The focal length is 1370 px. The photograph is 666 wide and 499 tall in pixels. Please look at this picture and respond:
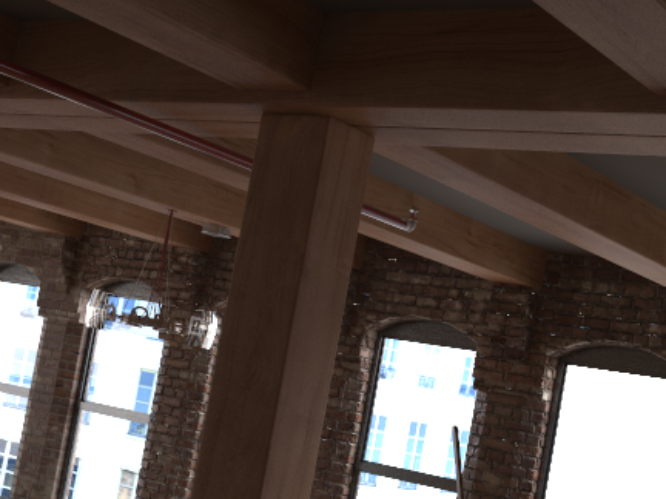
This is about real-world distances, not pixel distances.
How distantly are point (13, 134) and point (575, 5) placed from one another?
4.70 metres

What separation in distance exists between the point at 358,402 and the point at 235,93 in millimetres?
5674

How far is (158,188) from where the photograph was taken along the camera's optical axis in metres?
8.25

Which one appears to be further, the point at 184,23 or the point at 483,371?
the point at 483,371

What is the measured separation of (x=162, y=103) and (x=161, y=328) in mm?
3310

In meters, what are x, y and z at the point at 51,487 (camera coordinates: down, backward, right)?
(2.06, -11.62, -2.43)

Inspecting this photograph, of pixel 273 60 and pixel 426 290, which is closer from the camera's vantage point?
pixel 273 60

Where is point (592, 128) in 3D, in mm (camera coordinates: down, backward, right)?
(-357, -4137, 768)

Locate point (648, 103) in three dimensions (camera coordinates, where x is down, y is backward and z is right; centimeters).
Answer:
(-40, -384, 86)

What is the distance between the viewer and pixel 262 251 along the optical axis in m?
4.64

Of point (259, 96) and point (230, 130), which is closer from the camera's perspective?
point (259, 96)

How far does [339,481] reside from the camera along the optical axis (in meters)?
10.0

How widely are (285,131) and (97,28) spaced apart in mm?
939

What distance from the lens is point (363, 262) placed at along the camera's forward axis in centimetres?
1014

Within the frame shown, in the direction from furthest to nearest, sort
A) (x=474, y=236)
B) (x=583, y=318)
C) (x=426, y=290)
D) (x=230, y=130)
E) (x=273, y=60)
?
(x=426, y=290) > (x=583, y=318) > (x=474, y=236) > (x=230, y=130) > (x=273, y=60)

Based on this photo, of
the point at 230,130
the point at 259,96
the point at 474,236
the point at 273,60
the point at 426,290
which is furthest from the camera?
the point at 426,290

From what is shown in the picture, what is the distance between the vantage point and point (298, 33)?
4410 millimetres

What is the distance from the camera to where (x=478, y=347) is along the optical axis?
948cm

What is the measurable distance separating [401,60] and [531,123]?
0.45 meters

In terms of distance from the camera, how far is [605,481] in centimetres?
904

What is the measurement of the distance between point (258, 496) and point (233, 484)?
11 centimetres

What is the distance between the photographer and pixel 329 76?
4469 millimetres

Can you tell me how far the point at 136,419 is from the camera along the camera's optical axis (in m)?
11.3
